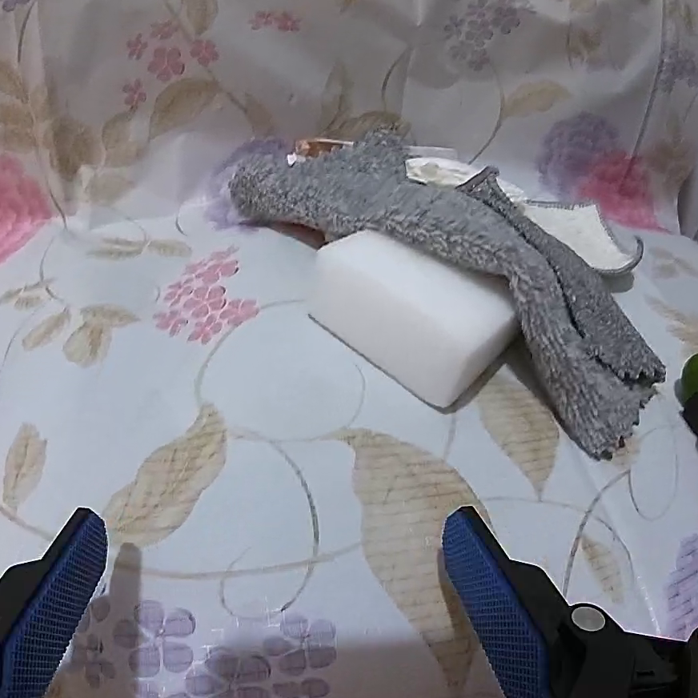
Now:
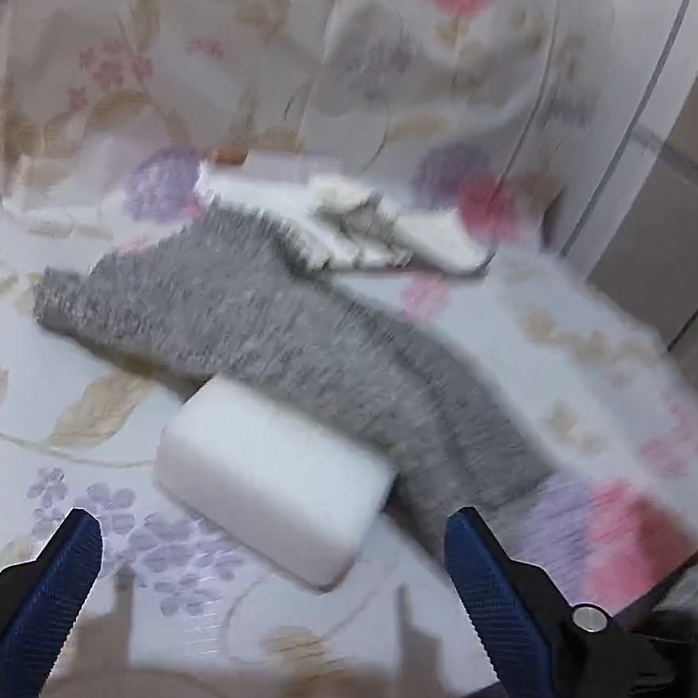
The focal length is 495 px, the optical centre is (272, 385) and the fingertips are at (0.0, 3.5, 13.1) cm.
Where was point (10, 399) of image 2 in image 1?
[45, 479]
